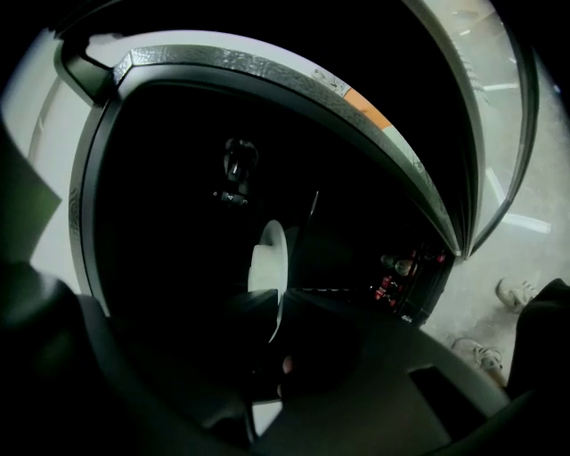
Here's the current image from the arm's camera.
viewer distance to the spot at pixel (x=394, y=275) (inches): 17.7
the spot at pixel (x=380, y=260) distance from lens (inches): 19.0
Distance (the spot at pixel (x=394, y=275), the spot at pixel (x=380, y=260)) (inches): 3.6
